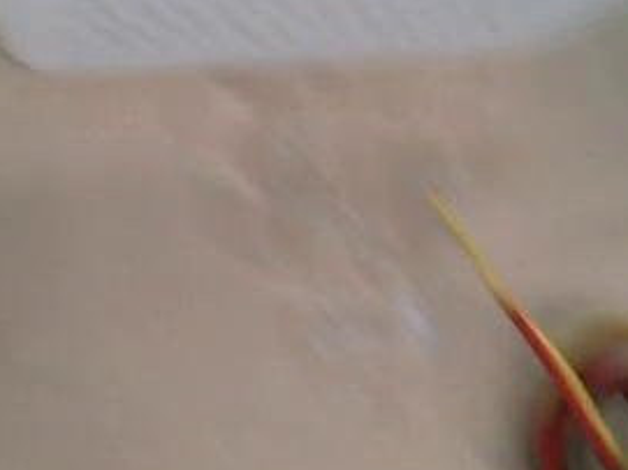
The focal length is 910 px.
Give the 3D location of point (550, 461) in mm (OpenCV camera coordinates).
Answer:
(66, 64, 270)

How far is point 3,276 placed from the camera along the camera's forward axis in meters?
0.253

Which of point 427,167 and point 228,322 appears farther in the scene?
point 427,167

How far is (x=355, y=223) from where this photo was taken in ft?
0.969

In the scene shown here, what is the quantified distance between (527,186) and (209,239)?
0.380 ft

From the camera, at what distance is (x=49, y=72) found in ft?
0.936

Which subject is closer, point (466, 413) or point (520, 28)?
point (466, 413)

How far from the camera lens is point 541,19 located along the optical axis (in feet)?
0.978

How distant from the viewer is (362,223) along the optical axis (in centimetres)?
29.6

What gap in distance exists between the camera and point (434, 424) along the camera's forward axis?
274mm

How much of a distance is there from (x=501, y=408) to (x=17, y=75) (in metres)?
0.184

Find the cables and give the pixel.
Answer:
[610,454]

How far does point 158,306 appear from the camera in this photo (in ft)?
0.865

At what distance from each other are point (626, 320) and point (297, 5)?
0.151m

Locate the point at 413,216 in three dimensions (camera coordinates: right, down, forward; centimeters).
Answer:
(3.2, -0.6, 30.3)

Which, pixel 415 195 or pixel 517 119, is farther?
pixel 517 119

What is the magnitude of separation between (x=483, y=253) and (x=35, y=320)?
0.145m

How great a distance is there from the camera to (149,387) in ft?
0.829
